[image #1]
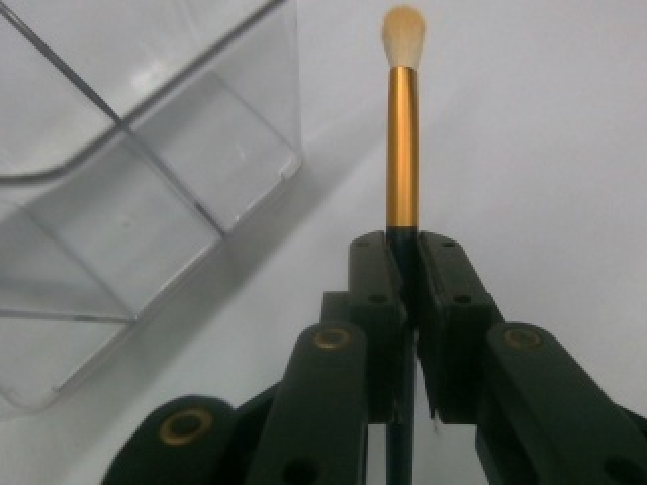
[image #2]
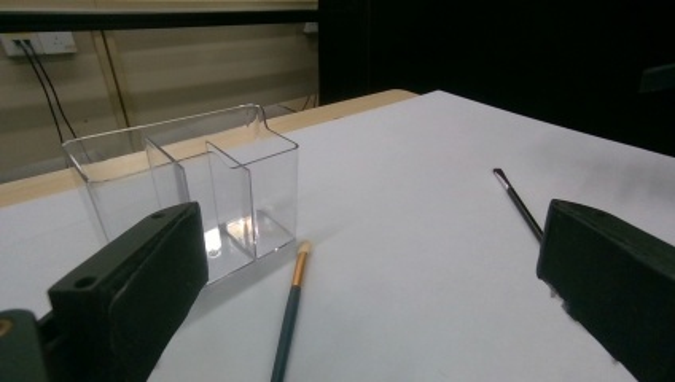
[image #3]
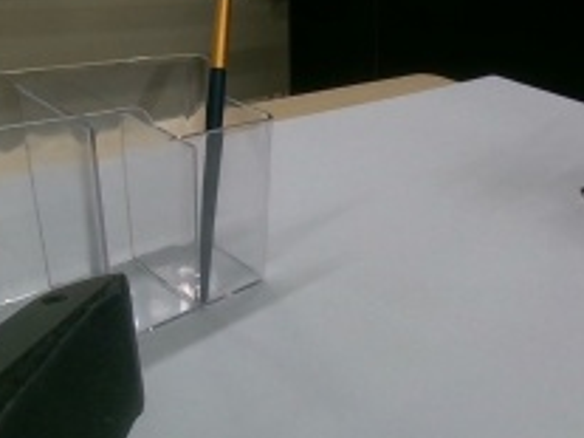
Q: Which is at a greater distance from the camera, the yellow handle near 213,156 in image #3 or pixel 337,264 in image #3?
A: pixel 337,264 in image #3
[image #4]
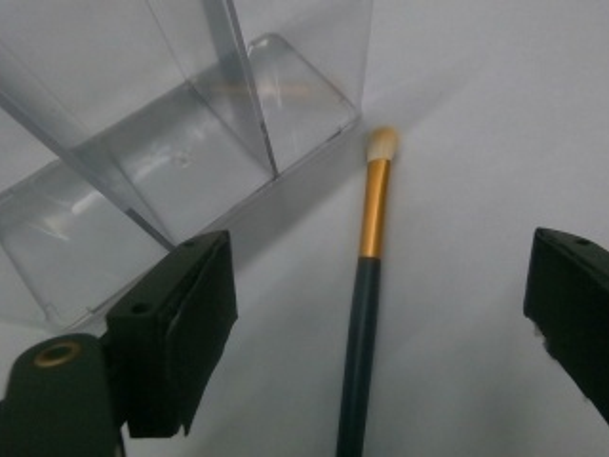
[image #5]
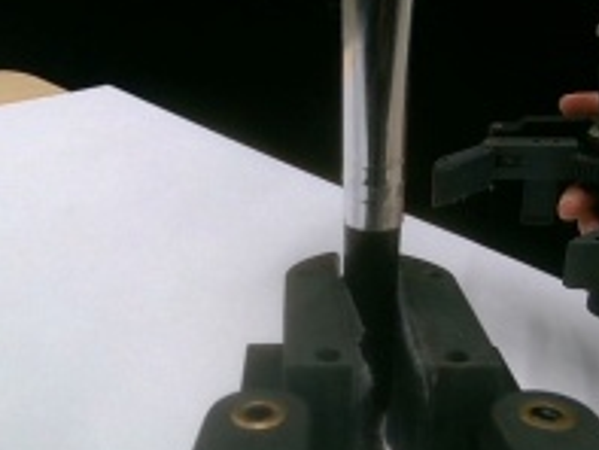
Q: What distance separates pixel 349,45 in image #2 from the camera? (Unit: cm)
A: 148.0 cm
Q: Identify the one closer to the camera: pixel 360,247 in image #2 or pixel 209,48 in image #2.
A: pixel 360,247 in image #2
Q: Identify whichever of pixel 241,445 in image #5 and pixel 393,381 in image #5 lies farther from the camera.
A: pixel 393,381 in image #5
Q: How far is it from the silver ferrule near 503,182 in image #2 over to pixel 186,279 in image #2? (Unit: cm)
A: 39.2 cm
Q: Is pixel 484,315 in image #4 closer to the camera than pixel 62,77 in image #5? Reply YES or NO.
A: YES
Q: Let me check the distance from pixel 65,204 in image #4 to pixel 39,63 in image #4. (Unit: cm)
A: 6.4 cm
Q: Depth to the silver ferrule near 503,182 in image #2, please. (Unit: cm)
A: 39.7 cm
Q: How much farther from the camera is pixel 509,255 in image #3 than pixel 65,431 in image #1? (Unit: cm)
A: 20.8 cm
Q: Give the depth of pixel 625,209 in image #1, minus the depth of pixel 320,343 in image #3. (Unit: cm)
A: -10.9 cm
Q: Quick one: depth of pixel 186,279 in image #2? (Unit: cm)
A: 7.9 cm
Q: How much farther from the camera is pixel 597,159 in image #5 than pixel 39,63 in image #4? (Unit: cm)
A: 17.3 cm
